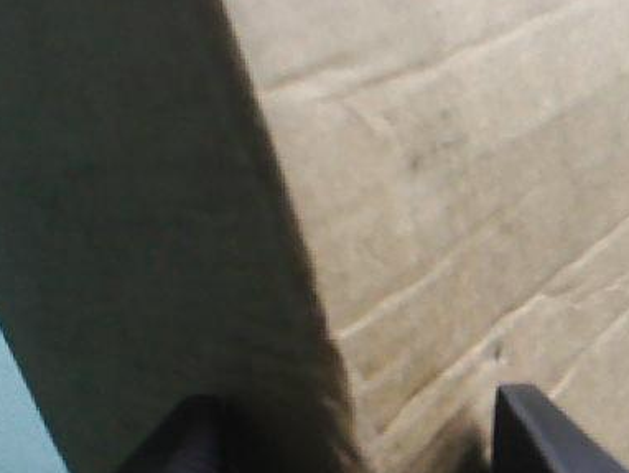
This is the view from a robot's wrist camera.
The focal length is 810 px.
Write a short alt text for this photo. Close-up of creased tan cardboard beside dark surface
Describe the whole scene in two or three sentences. A blurry close-up shows a creased, tan surface that looks like cardboard filling the right side, next to a dark, shadowed surface on the left. A small patch of light blue shows at the lower left corner. Dark shapes, likely the gripper's fingertips, poke in along the bottom edge.
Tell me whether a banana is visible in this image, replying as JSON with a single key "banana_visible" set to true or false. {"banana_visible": false}
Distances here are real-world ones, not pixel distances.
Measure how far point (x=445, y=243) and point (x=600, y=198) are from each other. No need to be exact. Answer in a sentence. The direct distance between point (x=445, y=243) and point (x=600, y=198) works out to 49 mm.
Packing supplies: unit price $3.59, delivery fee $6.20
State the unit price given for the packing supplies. The unit price is $3.59.
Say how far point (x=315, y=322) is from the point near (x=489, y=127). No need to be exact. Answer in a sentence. The 3D distance between point (x=315, y=322) and the point near (x=489, y=127) comes to 45 mm.
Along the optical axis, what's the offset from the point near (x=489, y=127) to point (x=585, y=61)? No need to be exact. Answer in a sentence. The range offset of point (x=585, y=61) beyond the point near (x=489, y=127) is 21 mm.
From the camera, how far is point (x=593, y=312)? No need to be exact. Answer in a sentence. The depth at point (x=593, y=312) is 149 mm.
